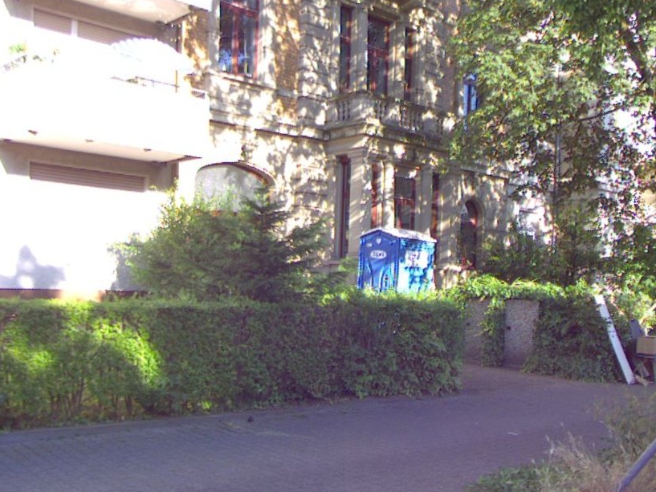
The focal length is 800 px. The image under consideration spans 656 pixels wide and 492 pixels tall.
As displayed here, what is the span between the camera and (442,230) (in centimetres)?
2063

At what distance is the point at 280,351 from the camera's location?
28.2 ft

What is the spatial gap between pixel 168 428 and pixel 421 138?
13.4m

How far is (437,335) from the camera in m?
10.2

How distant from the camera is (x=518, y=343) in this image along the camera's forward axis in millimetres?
14517

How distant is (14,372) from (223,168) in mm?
11394

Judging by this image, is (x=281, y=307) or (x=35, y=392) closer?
(x=35, y=392)

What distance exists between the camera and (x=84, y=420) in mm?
7087

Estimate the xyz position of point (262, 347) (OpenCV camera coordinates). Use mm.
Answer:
(-696, 1056, 8476)

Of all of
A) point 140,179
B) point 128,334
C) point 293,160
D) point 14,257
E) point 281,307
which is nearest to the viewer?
point 128,334

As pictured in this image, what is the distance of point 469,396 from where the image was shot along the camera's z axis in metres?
10.3

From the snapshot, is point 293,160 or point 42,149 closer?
point 42,149

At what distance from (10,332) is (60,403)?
86cm

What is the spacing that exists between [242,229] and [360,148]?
973cm

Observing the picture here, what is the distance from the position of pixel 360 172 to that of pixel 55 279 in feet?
23.9

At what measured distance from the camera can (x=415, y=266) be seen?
16585mm

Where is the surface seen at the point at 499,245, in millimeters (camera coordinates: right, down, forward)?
(5054, -3, 24171)

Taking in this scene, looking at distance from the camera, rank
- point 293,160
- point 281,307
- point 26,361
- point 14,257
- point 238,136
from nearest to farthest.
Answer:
1. point 26,361
2. point 281,307
3. point 14,257
4. point 238,136
5. point 293,160

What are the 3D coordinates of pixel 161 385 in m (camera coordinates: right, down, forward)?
(-1.56, 1.26, 7.35)

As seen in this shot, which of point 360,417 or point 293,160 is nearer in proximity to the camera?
point 360,417

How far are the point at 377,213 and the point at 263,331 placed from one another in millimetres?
10864

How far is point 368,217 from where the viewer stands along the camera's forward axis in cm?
1837

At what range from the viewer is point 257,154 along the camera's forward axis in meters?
17.8
